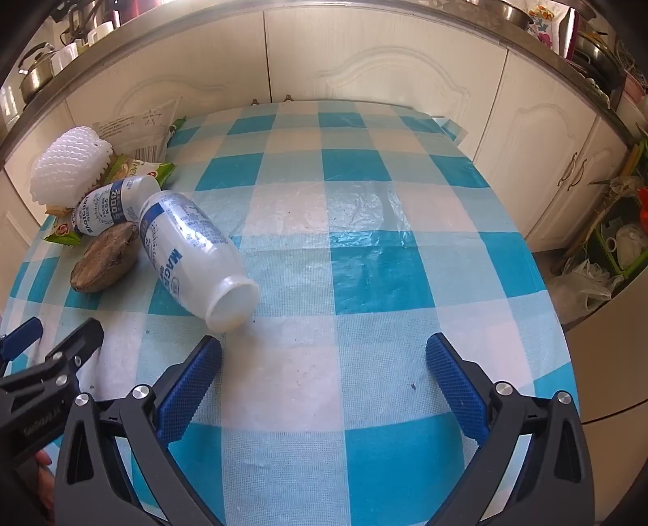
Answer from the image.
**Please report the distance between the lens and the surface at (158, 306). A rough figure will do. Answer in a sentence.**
The range from the camera to the surface at (158, 306) is 5 inches.

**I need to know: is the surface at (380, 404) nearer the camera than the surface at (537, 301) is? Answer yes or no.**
Yes

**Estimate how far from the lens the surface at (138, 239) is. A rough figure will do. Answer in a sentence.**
Measured from the camera, the surface at (138, 239) is 5 inches away.

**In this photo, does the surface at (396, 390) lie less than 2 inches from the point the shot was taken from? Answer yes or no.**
No

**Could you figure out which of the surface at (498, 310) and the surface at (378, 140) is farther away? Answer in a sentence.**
Ranking the surface at (498, 310) and the surface at (378, 140) by depth, the farther comes out as the surface at (378, 140).

